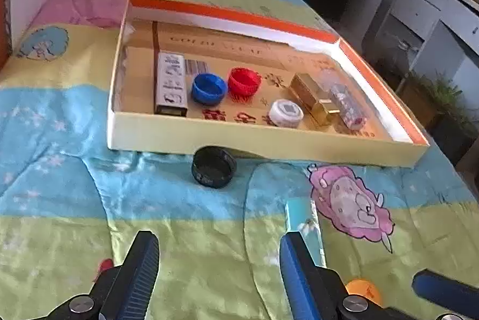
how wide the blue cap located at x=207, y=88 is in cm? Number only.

3.0

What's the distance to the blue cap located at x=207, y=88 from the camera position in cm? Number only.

29.2

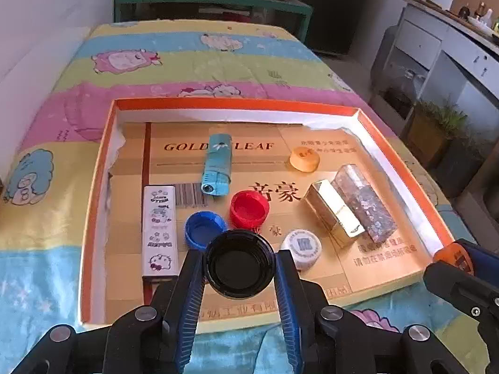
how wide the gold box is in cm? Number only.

2.5

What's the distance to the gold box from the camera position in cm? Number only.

23.8

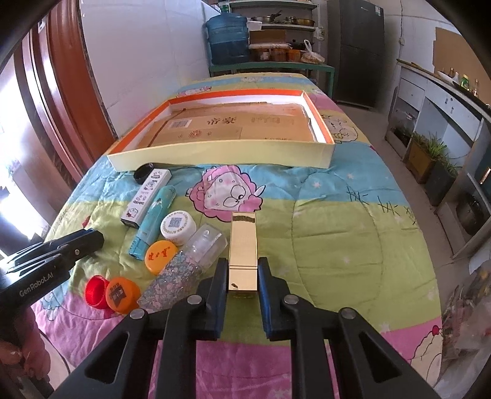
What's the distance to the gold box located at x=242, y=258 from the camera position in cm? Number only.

11.4

